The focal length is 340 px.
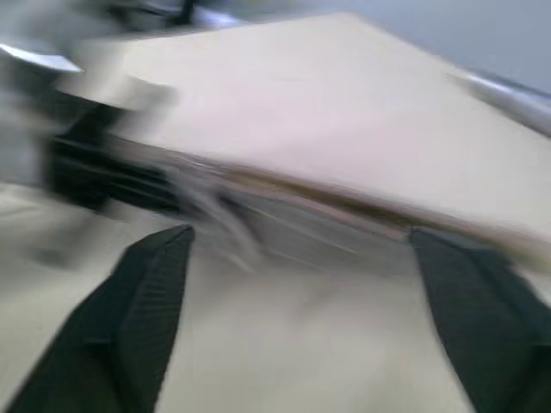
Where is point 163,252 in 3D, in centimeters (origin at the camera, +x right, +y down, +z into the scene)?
(-2.4, 1.1, 7.6)

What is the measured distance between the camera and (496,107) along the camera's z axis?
485 mm

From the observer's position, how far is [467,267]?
73 mm

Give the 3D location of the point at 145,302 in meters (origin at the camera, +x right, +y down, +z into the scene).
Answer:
(-0.024, 0.019, 0.065)

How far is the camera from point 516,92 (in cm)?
47.8

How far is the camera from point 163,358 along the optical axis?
72 millimetres

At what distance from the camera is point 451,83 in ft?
1.728

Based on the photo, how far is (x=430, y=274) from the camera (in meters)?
0.088

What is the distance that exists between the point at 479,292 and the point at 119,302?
7.0 cm

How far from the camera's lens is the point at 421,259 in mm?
93

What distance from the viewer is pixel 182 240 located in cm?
9.2

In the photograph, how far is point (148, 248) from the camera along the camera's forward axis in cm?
7.6

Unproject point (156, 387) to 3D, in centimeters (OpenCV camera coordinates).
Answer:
(-2.4, 3.8, 7.0)
